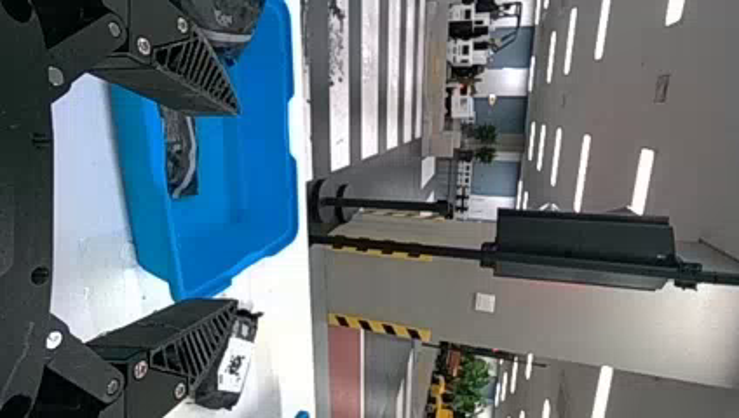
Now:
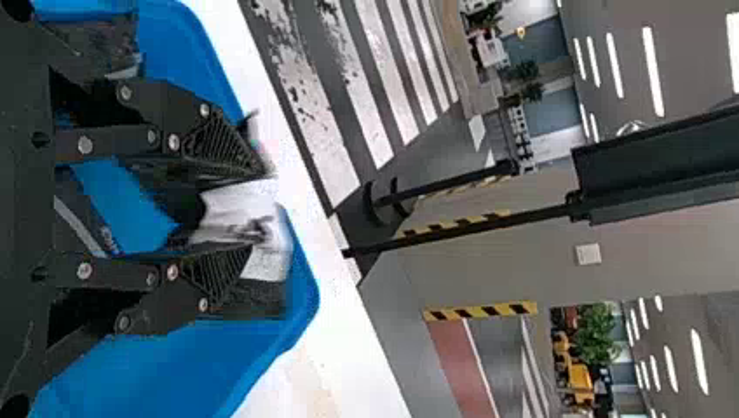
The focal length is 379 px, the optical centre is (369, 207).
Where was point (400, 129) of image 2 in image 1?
[362, 143]
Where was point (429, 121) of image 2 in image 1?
[389, 146]
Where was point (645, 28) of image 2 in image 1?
[586, 136]
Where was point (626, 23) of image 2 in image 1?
[574, 126]
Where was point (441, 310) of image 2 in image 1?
[346, 317]
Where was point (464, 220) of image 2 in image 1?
[391, 241]
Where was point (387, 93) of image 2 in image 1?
[362, 107]
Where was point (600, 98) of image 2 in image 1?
[537, 180]
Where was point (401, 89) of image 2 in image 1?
[375, 109]
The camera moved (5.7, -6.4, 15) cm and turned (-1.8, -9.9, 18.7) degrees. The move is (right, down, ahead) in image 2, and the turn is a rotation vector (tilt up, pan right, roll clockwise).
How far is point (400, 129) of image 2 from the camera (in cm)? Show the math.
Match in image 1: (362, 143)
Lens distortion: small
Corrected for the turn = (362, 143) rotated by (1.8, 9.9, -18.7) degrees = (404, 125)
Shift in x = 404 - 400 = 4 px, too small to triangulate
Depth ~ 330.5 cm
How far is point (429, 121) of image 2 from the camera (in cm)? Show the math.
Match in image 1: (389, 146)
Lens distortion: small
Corrected for the turn = (389, 146) rotated by (1.8, 9.9, -18.7) degrees = (432, 119)
Shift in x = 432 - 429 = 3 px, too small to triangulate
Depth ~ 424.1 cm
